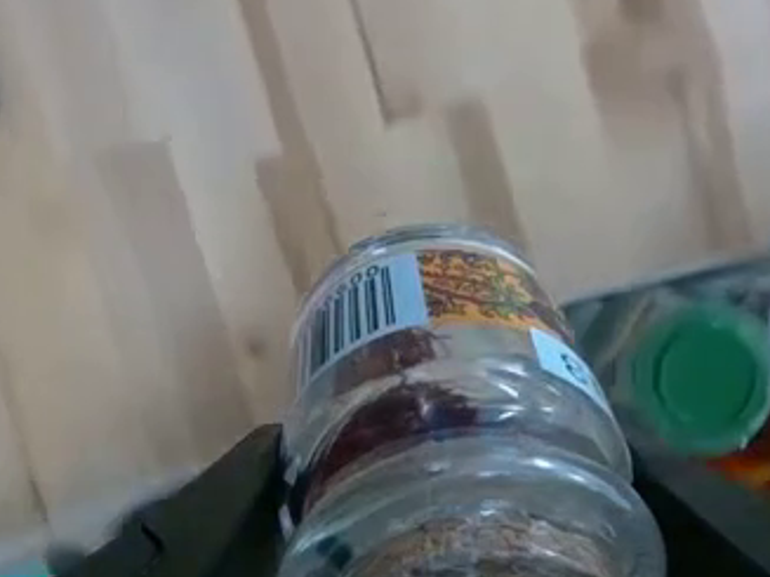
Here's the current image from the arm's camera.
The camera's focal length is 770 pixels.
### my fingertips and the jar at (472, 575), less than 10 cm apart? Reply YES or NO.
YES

